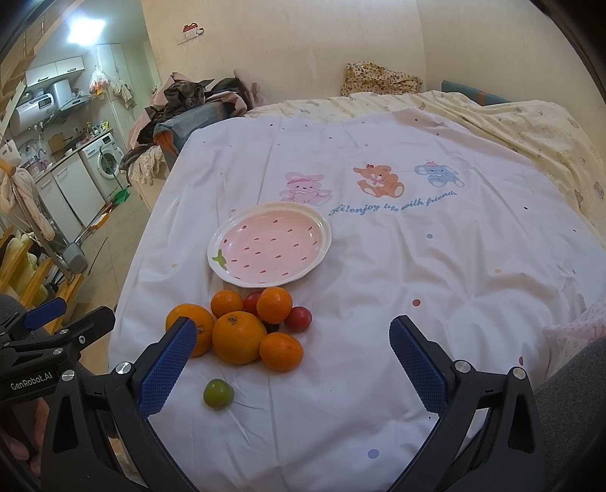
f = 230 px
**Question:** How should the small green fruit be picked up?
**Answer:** Close the jaws gently around its sides so it doesn't get squashed or roll away.

**Question:** The white sheet seen at (x=417, y=265) or the pink strawberry-print plate seen at (x=322, y=227): which one is nearer the camera? Use a full sentence.
**Answer:** In this photo, of the white sheet seen at (x=417, y=265) and the pink strawberry-print plate seen at (x=322, y=227), the one closer to the camera is the white sheet.

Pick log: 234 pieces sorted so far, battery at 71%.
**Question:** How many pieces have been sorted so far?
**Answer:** 234 pieces

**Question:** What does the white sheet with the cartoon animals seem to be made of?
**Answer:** Fabric

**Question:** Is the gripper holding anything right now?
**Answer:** No, its jaws are open and nothing is held between them.

**Question:** What's the camera depth reading for the small green fruit seen at (x=218, y=394)? Use a full sentence.
**Answer:** The camera is separated from the small green fruit seen at (x=218, y=394) by 18.8 centimeters.

